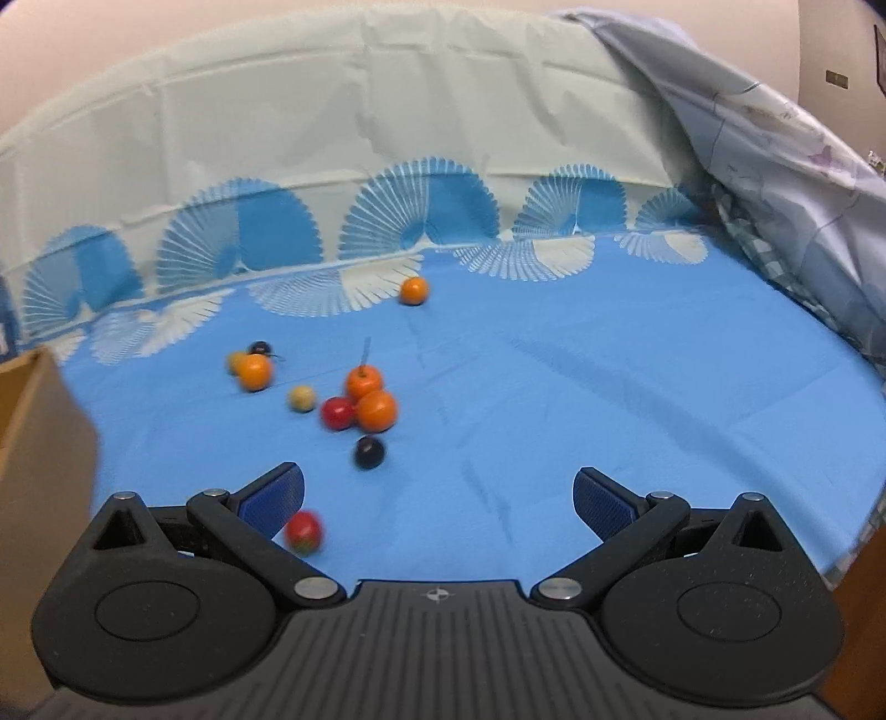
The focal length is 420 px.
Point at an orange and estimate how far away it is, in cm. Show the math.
Location: (376, 409)
Edges: (355, 411), (397, 411)
Apparent span = 397 - 355 = 42 px
Actual span ~ 3.7 cm
Depth = focal length * actual span / apparent span = 420 * 3.7 / 42 = 37.0 cm
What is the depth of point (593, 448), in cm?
34.4
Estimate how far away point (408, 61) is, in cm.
51.3
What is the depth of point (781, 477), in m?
0.285
